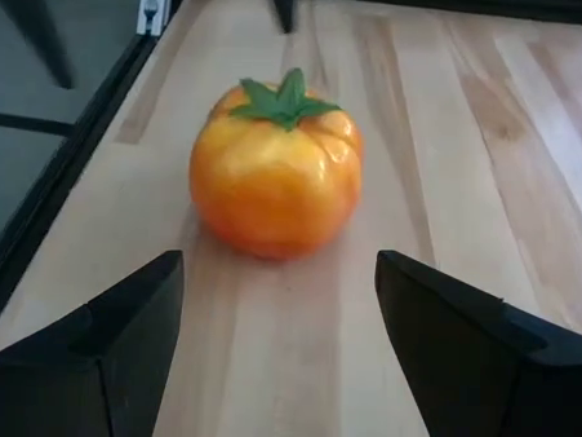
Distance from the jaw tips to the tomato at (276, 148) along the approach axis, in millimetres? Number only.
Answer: 62
